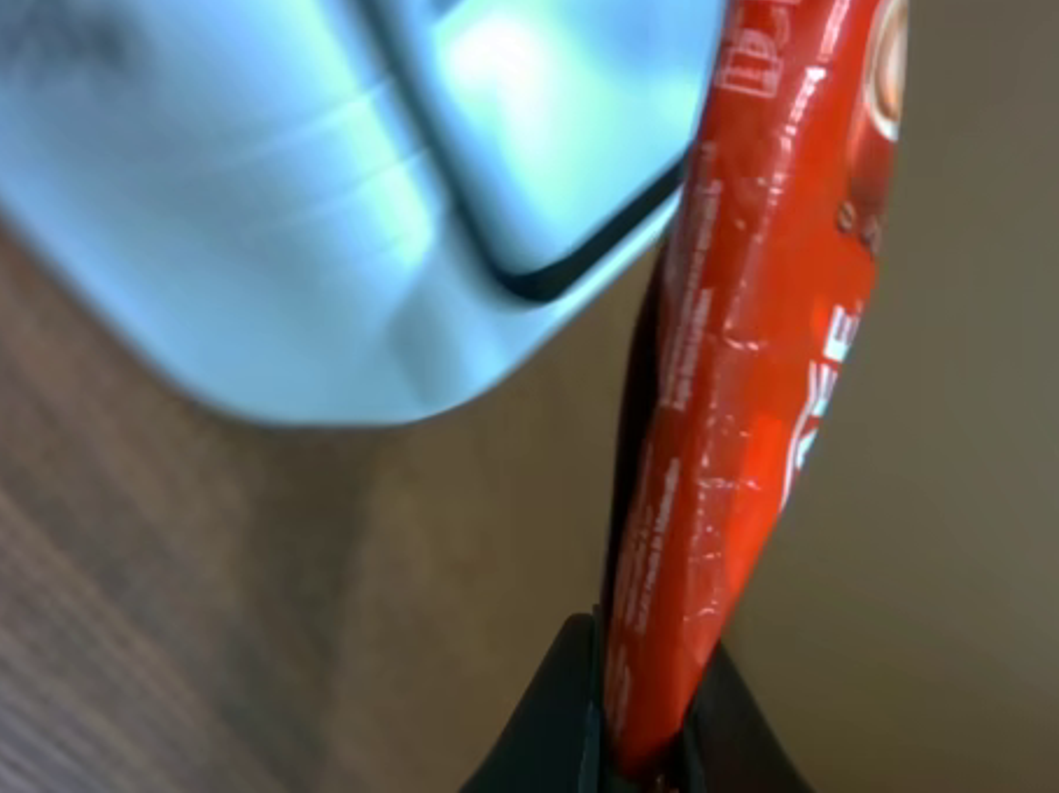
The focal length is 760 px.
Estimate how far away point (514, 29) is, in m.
0.11
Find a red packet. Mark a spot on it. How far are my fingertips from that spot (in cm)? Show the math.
Where the fingertips would meet: pixel (637, 649), depth ~ 9.5 cm
Red packet: pixel (773, 243), depth ~ 6.2 cm
Ahead = object depth - fingertip depth = 6.2 - 9.5 = -3.3 cm
Right of the fingertips ~ 1.1 cm
Down from the fingertips ~ -4.5 cm
Straight-line distance = sqrt(ahead**2 + right**2 + down**2) = sqrt((-3.3)**2 + 1.1**2 + (-4.5)**2) = 5.7 cm
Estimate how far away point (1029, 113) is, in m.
0.24
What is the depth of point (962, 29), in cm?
23.1
